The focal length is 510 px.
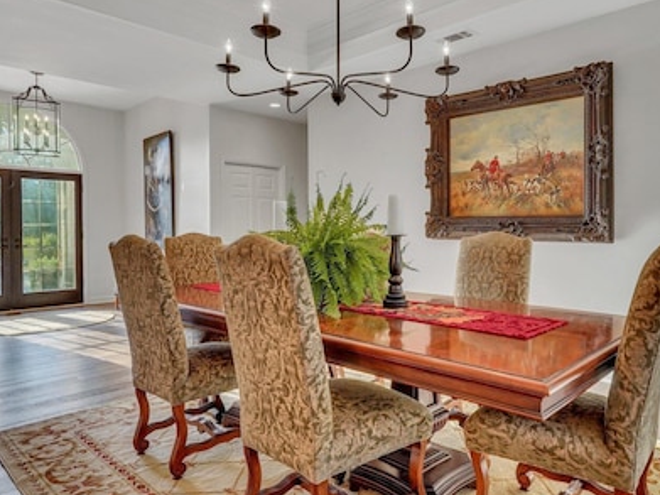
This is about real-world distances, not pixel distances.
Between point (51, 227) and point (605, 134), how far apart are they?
7.17 metres

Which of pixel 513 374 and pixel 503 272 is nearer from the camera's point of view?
pixel 513 374

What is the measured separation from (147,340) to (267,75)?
3271 mm

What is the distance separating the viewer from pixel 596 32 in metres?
3.37

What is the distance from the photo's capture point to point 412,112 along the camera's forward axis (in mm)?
4582

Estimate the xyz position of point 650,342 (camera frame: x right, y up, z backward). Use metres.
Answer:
(0.91, -0.27, -1.36)

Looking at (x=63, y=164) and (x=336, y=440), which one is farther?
(x=63, y=164)

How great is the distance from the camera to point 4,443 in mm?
2790

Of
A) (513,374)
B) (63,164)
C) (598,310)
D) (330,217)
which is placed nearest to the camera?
(513,374)

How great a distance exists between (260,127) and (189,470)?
499 centimetres

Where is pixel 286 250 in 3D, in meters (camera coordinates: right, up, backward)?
(-0.12, -0.01, -1.47)

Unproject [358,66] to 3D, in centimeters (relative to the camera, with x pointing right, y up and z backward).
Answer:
(27, 163, -457)

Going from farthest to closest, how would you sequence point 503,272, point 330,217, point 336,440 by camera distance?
1. point 503,272
2. point 330,217
3. point 336,440

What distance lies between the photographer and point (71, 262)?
7.70 metres

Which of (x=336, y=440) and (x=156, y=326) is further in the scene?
(x=156, y=326)

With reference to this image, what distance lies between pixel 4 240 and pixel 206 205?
3.06 meters

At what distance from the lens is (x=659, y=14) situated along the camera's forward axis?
3.10 meters

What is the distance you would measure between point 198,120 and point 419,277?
3457 mm

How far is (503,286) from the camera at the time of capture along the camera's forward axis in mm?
2725

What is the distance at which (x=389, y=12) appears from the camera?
3885 millimetres

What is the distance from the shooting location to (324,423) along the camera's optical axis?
154 centimetres

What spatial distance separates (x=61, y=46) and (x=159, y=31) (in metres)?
0.96

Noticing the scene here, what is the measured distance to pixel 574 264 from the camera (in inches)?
140
